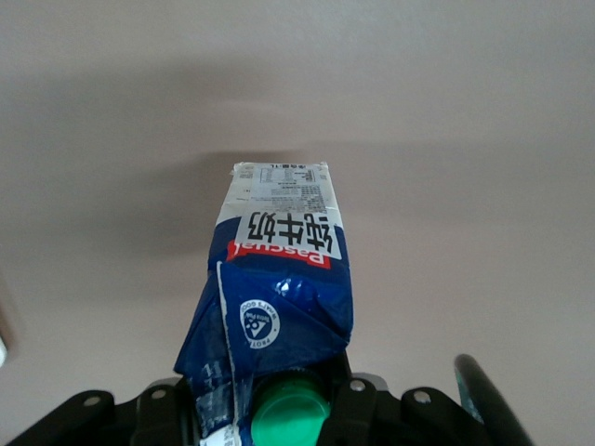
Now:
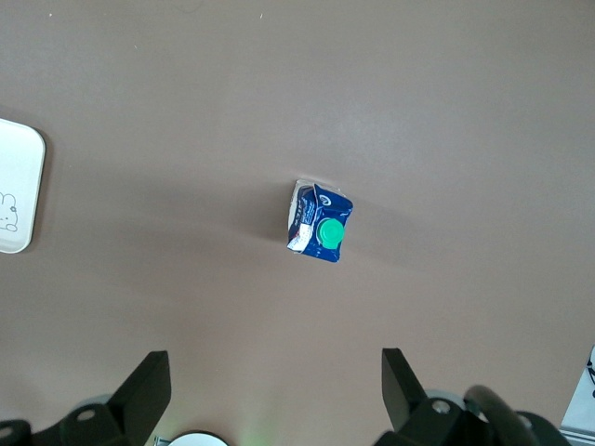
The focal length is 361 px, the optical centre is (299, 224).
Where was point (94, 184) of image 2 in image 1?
[48, 262]
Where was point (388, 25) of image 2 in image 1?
out of view
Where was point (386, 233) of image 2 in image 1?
[488, 197]
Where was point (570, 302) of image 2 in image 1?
out of view
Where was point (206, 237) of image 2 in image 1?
hidden
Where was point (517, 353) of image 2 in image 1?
out of view
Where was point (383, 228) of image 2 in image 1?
[483, 191]
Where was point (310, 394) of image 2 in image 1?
hidden
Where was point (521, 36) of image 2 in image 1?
out of view
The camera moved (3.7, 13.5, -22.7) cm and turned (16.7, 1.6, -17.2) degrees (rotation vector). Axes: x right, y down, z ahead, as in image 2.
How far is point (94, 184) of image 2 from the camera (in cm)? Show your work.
Same point in image 1: (48, 262)
Lens distortion: small
With the camera's turn undone = (48, 262) rotated by (-16.7, -1.6, 17.2) degrees = (5, 289)
Parallax in y = 289 − 184 = 105 px
Pixels from centre = 289 − 224 = 65 px
Depth = (focal length × move down − pixels from centre × move ahead) / parallax = (361 × 13.5 − 65 × (-22.7)) / 105 = (4873.5 − (-1475.5)) / 105 = 6349 / 105 = 60.5 cm
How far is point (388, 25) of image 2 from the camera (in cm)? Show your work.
Same point in image 1: out of view, so can't triangulate
Depth ≈ 56.3 cm
